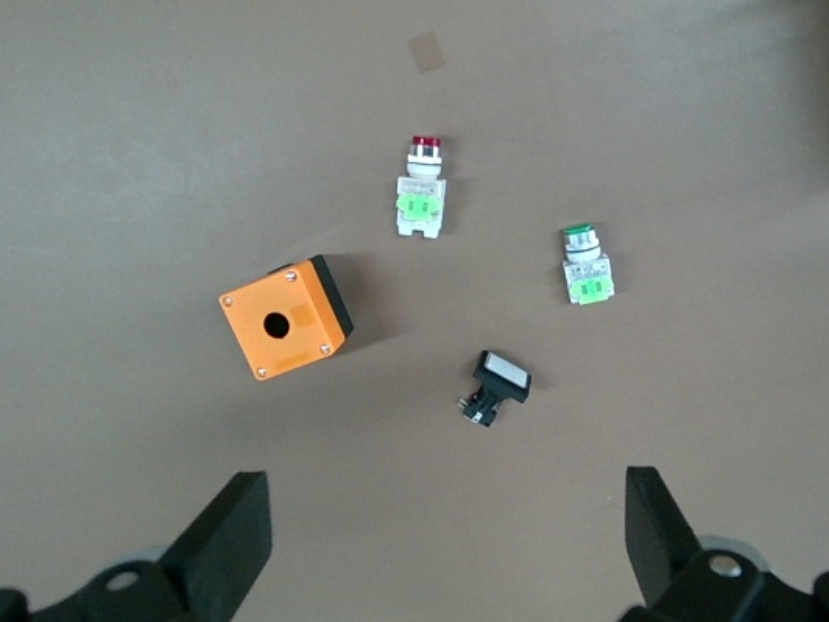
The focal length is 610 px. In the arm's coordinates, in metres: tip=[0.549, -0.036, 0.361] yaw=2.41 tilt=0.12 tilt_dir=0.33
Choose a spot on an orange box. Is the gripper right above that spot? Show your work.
Orange box: at (289, 318)
Spot straight below the gripper: (501, 246)
Gap right in the picture ~ -0.166 m
Gap up in the picture ~ -0.044 m
Picture right, in the arm's axes = (cos(yaw), sin(yaw)) = (cos(2.41), sin(2.41)) = (-0.744, 0.668)
Picture up, in the arm's axes = (-sin(yaw), cos(yaw)) = (-0.668, -0.744)
Move = gap right * picture right + gap up * picture up = -0.166 * (-0.744, 0.668) + (-0.044) * (-0.668, -0.744) = (0.153, -0.078) m
Target = tip + move = (0.549, -0.036) + (0.153, -0.078) = (0.702, -0.114) m
Length of the move = sqrt(0.153**2 + (-0.078)**2) = 0.172 m
Lined up (within 0.02 m)? 0.172 >= 0.02, so no
